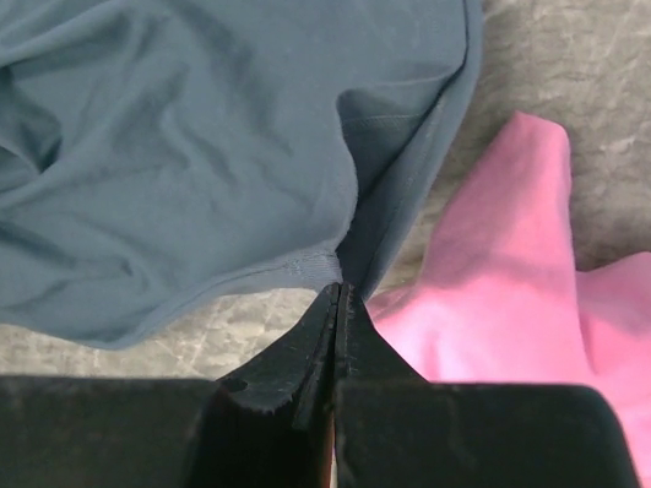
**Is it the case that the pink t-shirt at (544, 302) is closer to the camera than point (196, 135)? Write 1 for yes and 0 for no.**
1

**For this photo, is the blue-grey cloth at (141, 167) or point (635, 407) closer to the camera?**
Point (635, 407).

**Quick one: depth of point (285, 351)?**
9.5 centimeters.

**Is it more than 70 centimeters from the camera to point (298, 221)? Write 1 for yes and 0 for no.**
0

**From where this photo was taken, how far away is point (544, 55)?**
24.7 centimeters.

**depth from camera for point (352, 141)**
27.6 centimeters.

